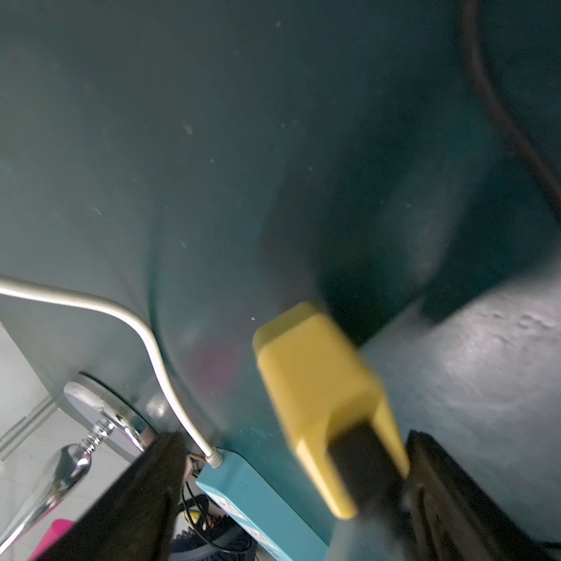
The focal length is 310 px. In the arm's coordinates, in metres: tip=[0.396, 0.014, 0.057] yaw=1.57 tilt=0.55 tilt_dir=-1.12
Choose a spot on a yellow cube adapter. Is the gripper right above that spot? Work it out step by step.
Yellow cube adapter: at (326, 392)
Going straight down, the gripper lands at: (340, 341)
Offset right in the picture ≈ 0.008 m (as if seen from straight overhead; perspective puts the point's pixel left of the landing spot)
Offset up in the picture ≈ 0.028 m (as if seen from straight overhead; perspective puts the point's pixel below the landing spot)
Picture right, in the arm's axes = (cos(yaw), sin(yaw)) = (cos(1.57), sin(1.57)) = (0.001, 1.000)
Picture up, in the arm's axes = (-sin(yaw), cos(yaw)) = (-1.000, 0.001)
Move = offset right · picture right + offset up · picture up = 0.008 · (0.001, 1.000) + 0.028 · (-1.000, 0.001) = (-0.028, 0.008) m
Goal = tip + move = (0.396, 0.014) + (-0.028, 0.008) = (0.368, 0.022) m
Distance to move = √((-0.028)² + 0.008²) = 0.029 m
Lined up (within 0.02 m)? 0.029 ≥ 0.02, so no
